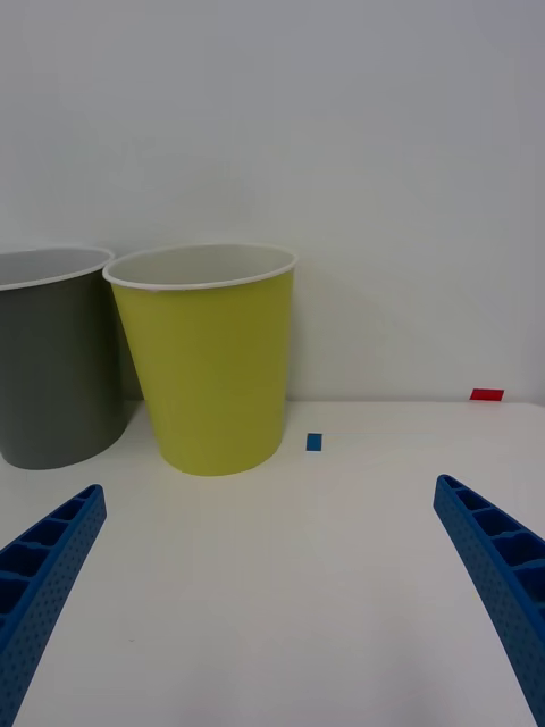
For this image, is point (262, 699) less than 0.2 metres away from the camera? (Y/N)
N.
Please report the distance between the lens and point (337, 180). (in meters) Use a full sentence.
The range from the camera to point (337, 180) is 0.535 metres.
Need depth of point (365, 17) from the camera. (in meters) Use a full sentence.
From the viewpoint of this photo, point (365, 17) is 0.464 metres away.
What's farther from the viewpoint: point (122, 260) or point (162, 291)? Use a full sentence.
As for point (122, 260) and point (162, 291), the farther away is point (122, 260).
